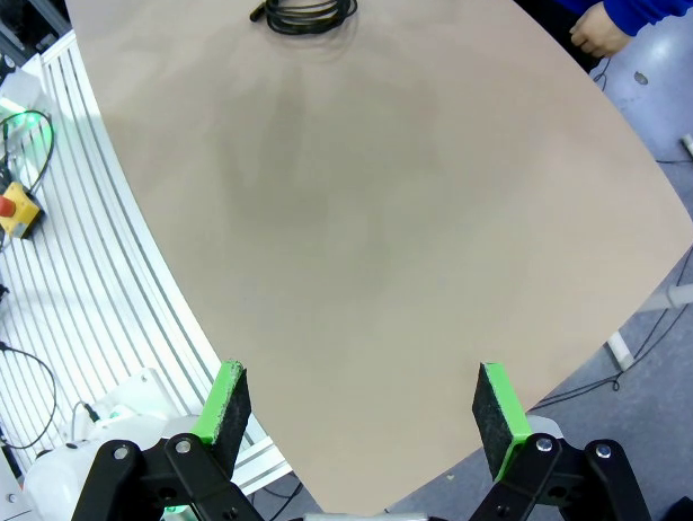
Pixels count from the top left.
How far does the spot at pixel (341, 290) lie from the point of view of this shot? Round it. Approximately 42 cm.
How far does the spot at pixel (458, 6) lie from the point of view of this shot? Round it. Approximately 49 cm.
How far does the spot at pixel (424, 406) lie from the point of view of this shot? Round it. Approximately 40 cm.
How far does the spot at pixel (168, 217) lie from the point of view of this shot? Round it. Approximately 45 cm.
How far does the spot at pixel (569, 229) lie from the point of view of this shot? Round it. Approximately 42 cm.
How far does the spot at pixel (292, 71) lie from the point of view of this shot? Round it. Approximately 48 cm.
